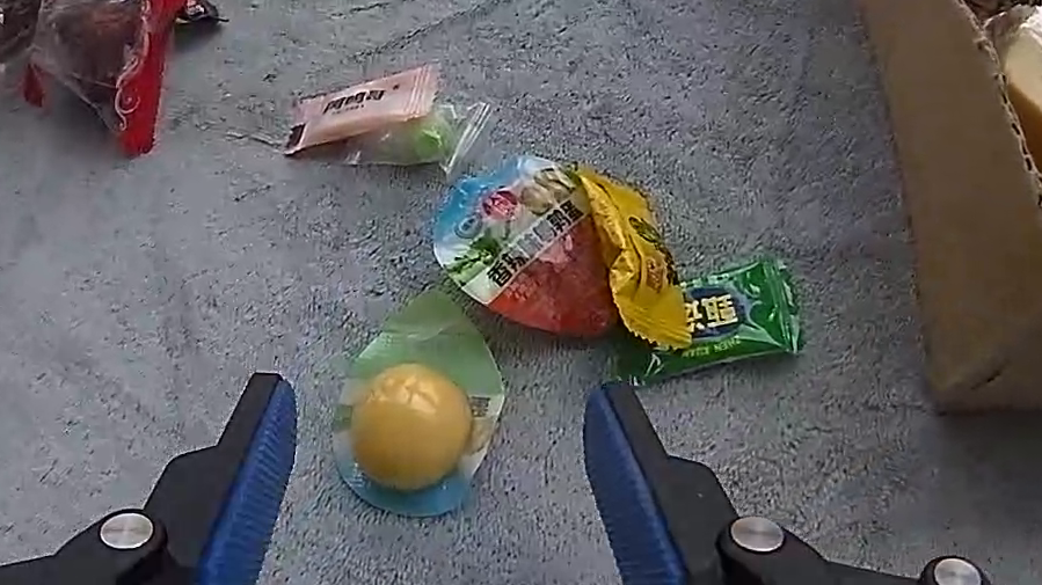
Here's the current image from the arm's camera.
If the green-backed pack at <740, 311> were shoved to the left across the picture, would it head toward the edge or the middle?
the middle
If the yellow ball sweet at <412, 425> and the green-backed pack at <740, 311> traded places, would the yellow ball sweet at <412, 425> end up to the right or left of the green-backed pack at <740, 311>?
right
